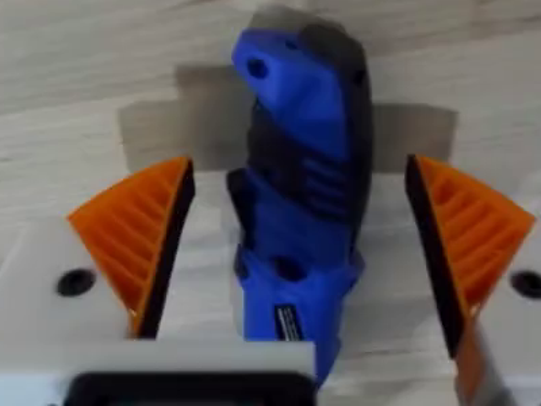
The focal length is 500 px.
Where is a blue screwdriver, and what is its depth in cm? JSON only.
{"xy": [300, 211], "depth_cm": 18.4}
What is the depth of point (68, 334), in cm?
10.1
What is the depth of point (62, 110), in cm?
20.2
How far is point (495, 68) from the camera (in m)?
0.20
